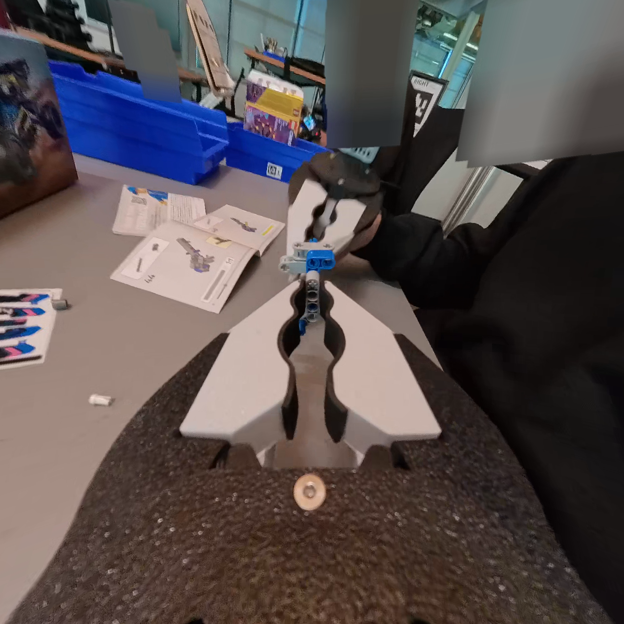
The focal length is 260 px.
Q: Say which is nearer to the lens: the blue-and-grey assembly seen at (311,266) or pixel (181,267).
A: blue-and-grey assembly seen at (311,266)
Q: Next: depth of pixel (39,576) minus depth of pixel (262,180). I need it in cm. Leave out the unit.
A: -50.8
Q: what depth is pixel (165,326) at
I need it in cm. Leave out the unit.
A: 21.6
